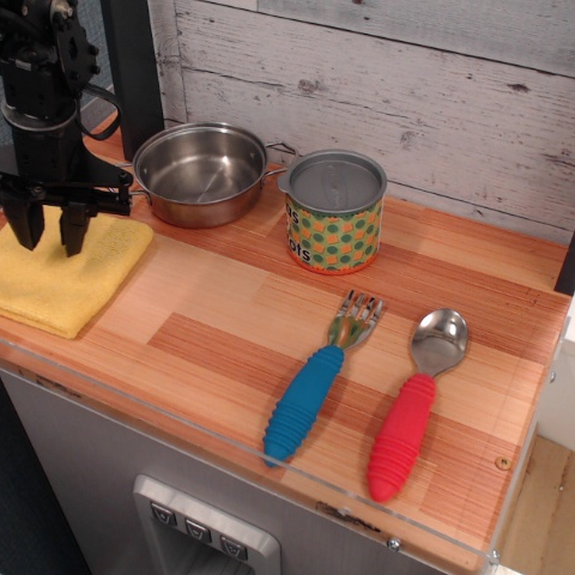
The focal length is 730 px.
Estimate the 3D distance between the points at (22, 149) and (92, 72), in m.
0.060
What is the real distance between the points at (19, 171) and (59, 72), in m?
0.074
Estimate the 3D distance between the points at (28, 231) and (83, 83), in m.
0.113
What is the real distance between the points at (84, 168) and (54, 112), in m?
0.055
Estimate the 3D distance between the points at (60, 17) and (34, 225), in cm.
16.6
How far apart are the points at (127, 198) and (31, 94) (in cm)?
9.4
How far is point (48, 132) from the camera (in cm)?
40.0
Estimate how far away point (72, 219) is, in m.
0.456
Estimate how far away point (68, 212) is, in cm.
45.1
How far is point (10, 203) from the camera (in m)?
0.447
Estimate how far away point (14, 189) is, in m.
0.447
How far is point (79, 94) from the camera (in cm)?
40.3
